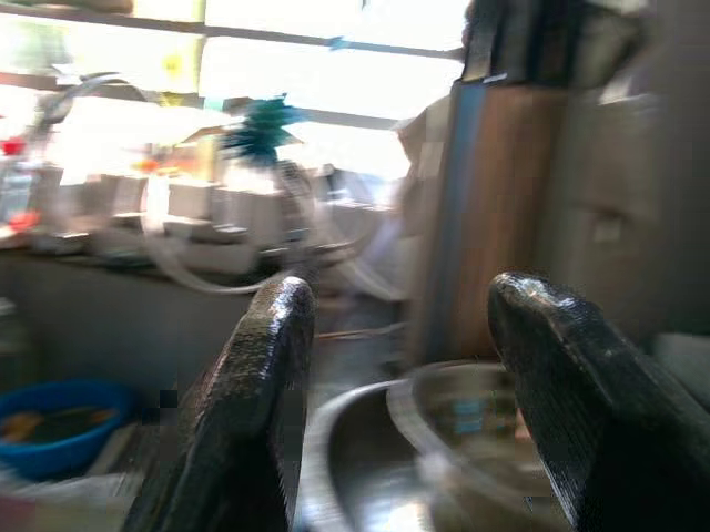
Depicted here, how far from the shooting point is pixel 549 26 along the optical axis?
1.151ft

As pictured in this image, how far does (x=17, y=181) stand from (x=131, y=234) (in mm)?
192

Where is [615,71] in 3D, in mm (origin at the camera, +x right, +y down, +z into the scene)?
(219, -162, 370)

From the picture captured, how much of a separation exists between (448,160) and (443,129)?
2.6 cm

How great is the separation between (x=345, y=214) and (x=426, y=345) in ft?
0.960

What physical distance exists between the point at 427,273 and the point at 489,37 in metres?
0.203

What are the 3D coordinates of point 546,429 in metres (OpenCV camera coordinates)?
(0.033, 0.029, 0.076)

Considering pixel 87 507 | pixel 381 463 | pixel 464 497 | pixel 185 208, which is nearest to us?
pixel 464 497

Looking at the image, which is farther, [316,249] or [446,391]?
[316,249]

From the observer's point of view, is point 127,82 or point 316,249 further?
point 127,82

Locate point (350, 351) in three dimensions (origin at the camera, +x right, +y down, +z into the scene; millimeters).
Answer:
(-5, 83, 410)

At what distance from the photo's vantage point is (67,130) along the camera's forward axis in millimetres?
663

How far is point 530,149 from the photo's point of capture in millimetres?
322

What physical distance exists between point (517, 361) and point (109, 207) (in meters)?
0.670

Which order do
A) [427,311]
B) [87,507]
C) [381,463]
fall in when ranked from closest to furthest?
[381,463]
[427,311]
[87,507]

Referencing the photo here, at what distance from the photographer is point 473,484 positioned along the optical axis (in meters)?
0.172

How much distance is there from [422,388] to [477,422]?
0.124ft

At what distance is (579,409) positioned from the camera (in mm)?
64

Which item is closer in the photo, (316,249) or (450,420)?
(450,420)

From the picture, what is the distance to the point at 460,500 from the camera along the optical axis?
178mm

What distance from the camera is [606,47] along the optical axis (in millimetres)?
351

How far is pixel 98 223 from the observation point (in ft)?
2.165

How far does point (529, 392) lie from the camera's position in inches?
3.25
